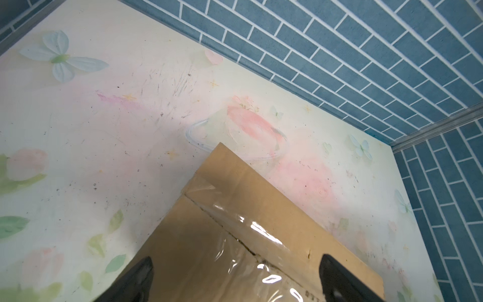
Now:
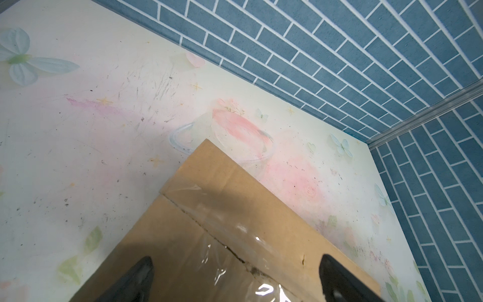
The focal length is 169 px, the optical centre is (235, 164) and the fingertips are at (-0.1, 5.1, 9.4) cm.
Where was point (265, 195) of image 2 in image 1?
[275, 195]
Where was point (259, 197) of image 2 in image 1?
[268, 197]
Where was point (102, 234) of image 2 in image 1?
[123, 217]
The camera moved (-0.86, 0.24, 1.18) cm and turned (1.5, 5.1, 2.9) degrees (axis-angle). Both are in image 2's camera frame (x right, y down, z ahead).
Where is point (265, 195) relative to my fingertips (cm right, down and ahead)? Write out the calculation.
In image 1: (275, 195)
Lens distortion: small
Without the rotation = (275, 195) rotated by (-1.5, -5.1, -2.9) degrees = (261, 197)
Disparity in x = 261 - 265 = -4 px, too small to triangulate
Estimated depth: about 15.3 cm
Right of the camera: about 2.8 cm
Down from the camera: about 2.6 cm
From the fingertips = (right, down, depth) - fingertips = (2.8, 2.6, 15.3) - (-0.1, 5.1, 9.4) = (2.9, -2.5, 5.9) cm
Between the fingers? no
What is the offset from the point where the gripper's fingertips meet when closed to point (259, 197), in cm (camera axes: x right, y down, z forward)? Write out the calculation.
In image 1: (268, 197)
Lens distortion: small
Without the rotation = (268, 197) rotated by (-1.5, -5.1, -2.9) degrees = (254, 200)
Disparity in x = 254 - 259 = -5 px, too small to triangulate
Estimated depth: about 14.8 cm
Right of the camera: about 2.1 cm
Down from the camera: about 2.7 cm
From the fingertips = (right, down, depth) - fingertips = (2.1, 2.7, 14.8) - (-0.1, 5.1, 9.4) = (2.2, -2.4, 5.4) cm
Between the fingers? no
